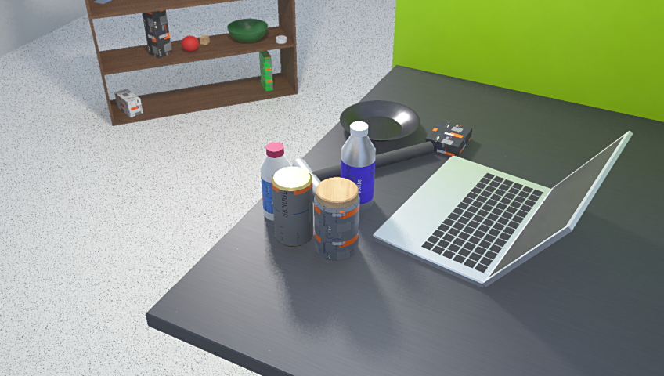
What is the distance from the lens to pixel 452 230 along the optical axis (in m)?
1.125

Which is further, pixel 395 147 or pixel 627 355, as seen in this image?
pixel 395 147

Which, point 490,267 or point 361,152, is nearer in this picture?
point 490,267

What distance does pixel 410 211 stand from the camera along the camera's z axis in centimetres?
116.9

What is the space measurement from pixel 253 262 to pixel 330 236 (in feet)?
0.450

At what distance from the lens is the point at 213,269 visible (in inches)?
41.92

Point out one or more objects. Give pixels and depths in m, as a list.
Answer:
- plate (381, 119): 1.451 m
- laptop (491, 216): 1.157 m

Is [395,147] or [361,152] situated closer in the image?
[361,152]

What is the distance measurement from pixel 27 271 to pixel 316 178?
1.431 metres

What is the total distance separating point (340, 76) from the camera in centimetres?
342.0

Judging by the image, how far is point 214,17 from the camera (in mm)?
4077

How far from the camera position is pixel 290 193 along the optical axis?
3.413 feet

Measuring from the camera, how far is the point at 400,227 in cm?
113.3

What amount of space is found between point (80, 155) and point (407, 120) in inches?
72.41

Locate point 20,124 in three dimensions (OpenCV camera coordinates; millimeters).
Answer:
(-1417, -291, 3014)

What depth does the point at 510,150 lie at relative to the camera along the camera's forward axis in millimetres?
1358

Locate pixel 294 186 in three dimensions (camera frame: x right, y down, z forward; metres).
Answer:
(-0.060, -0.003, 1.042)

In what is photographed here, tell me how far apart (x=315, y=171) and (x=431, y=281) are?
1.095 feet
